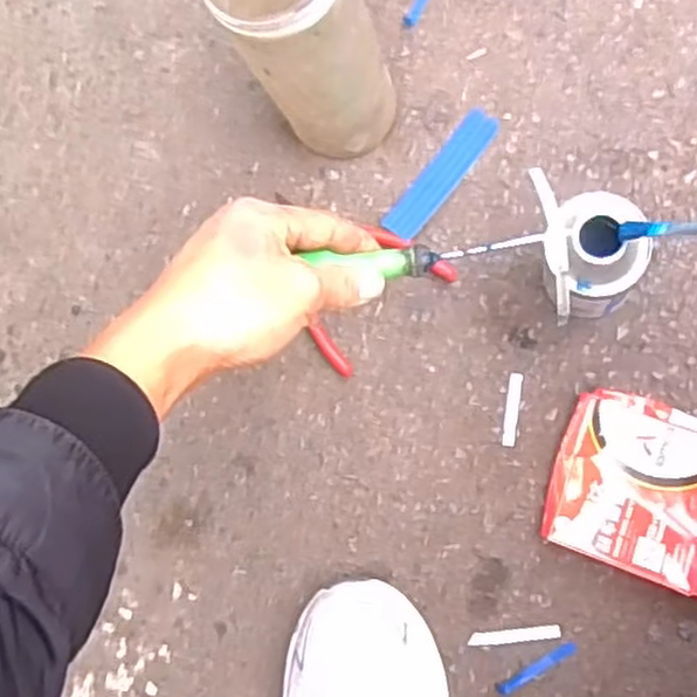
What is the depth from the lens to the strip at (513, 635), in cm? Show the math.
Edges: (467, 641), (562, 632)
True size across the line of sight ≈ 6.9 cm
Apparent size = √((562 - 467)² + (641 - 632)²) = 95 px
Focal length ≈ 810 px
Depth = focal length × true size / apparent size = 810 × 6.9 / 95 = 58.8 cm
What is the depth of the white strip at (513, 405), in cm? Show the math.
Edges: (516, 372), (508, 447)
True size across the line of sight ≈ 5.6 cm
Apparent size = √((516 - 508)² + (447 - 372)²) = 75 px
Depth = focal length × true size / apparent size = 810 × 5.6 / 75 = 60.5 cm
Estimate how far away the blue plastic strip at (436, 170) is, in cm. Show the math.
Edges: (490, 114), (395, 234)
True size across the line of sight ≈ 11.8 cm
Apparent size = √((490 - 395)² + (234 - 114)²) = 153 px
Depth = focal length × true size / apparent size = 810 × 11.8 / 153 = 62.5 cm
